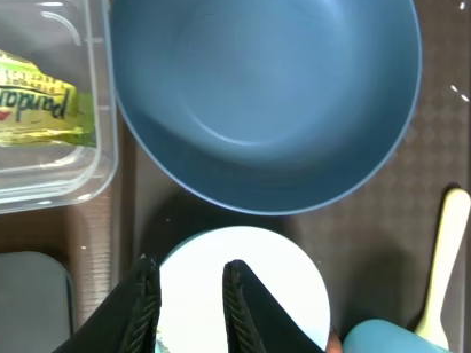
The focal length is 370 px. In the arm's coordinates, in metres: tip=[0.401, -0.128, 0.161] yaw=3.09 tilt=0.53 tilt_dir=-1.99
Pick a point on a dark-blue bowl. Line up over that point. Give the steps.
Dark-blue bowl: at (267, 36)
Where the gripper would land: (138, 203)
Offset right in the picture: about 0.092 m
Offset up in the picture: about 0.123 m
Picture right, in the arm's axes = (cos(yaw), sin(yaw)) = (cos(3.09), sin(3.09)) = (-0.999, 0.052)
Picture up, in the arm's axes = (-sin(yaw), cos(yaw)) = (-0.052, -0.999)
Move = offset right * picture right + offset up * picture up = 0.092 * (-0.999, 0.052) + 0.123 * (-0.052, -0.999) = (-0.098, -0.118) m
Target = tip + move = (0.401, -0.128) + (-0.098, -0.118) = (0.303, -0.246) m
Length of the move = sqrt((-0.098)^2 + (-0.118)^2) = 0.153 m
Lined up before the move (within 0.02 m)? 0.153 >= 0.02, so no
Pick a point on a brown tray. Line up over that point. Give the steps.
Brown tray: at (366, 237)
Where the gripper would land: (138, 203)
Offset right in the picture: about 0.176 m
Offset up in the picture: about -0.029 m
Picture right, in the arm's axes = (cos(yaw), sin(yaw)) = (cos(3.09), sin(3.09)) = (-0.999, 0.052)
Picture up, in the arm's axes = (-sin(yaw), cos(yaw)) = (-0.052, -0.999)
Move = offset right * picture right + offset up * picture up = 0.176 * (-0.999, 0.052) + (-0.029) * (-0.052, -0.999) = (-0.174, 0.038) m
Target = tip + move = (0.401, -0.128) + (-0.174, 0.038) = (0.227, -0.090) m
Length of the move = sqrt((-0.174)^2 + 0.038^2) = 0.178 m
Lined up before the move (within 0.02 m)? 0.178 >= 0.02, so no
